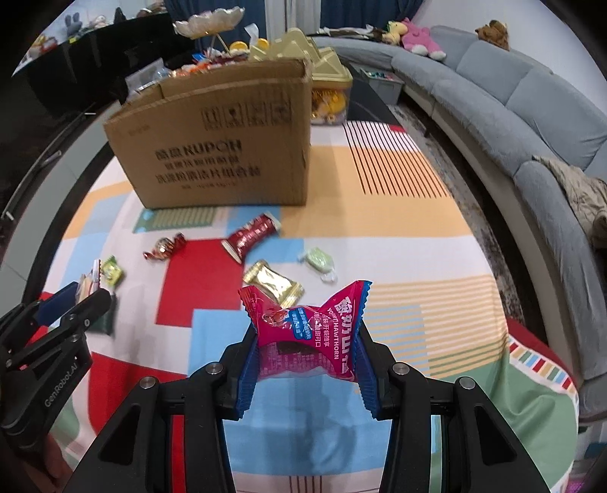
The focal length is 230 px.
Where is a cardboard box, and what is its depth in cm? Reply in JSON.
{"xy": [224, 135], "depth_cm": 18.8}
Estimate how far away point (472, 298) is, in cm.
21.4
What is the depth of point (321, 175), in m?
0.309
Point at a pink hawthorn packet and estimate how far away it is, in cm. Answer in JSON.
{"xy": [325, 331], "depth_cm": 9.6}
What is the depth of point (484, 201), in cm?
85.8
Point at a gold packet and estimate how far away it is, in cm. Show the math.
Pixel: (285, 291)
Edges: (249, 268), (298, 300)
Span in the image = sqrt((298 - 249)^2 + (300 - 268)^2) = 59 px
Real span ≈ 5.8 cm
Depth = focal length * real span / span in the image = 230 * 5.8 / 59 = 22.6 cm
